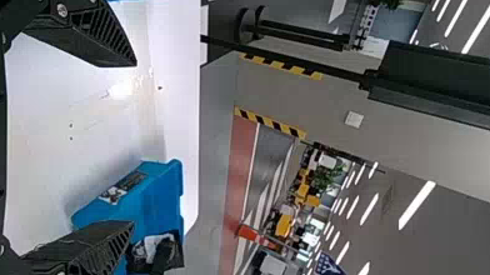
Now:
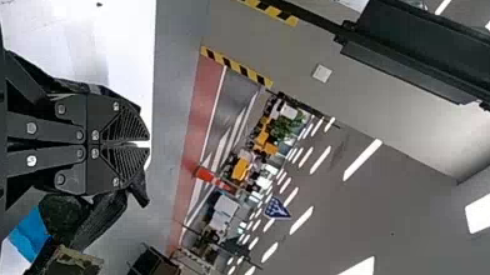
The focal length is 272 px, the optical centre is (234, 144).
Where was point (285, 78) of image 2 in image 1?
[318, 127]
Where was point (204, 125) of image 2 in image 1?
[243, 182]
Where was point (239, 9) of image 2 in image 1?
[267, 72]
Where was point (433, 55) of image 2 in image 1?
[465, 89]
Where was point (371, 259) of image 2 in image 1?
out of view
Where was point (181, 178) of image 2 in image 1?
[224, 238]
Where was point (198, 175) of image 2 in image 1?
[240, 234]
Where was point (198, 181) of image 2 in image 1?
[241, 241]
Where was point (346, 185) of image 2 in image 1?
[404, 235]
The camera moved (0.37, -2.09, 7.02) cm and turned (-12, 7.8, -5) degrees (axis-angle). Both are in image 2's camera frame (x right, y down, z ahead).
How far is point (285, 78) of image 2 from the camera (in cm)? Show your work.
Match in image 1: (318, 127)
Lens distortion: small
Without the rotation = (318, 127) rotated by (12, -7.8, 5) degrees = (284, 76)
Parallax in y = 76 - 78 = -2 px, too small to triangulate
Depth ~ 247.1 cm
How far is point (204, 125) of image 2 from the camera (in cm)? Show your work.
Match in image 1: (243, 182)
Lens distortion: small
Without the rotation = (243, 182) rotated by (12, -7.8, 5) degrees = (205, 124)
Parallax in x = 205 - 204 = 1 px, too small to triangulate
Depth ~ 429.0 cm
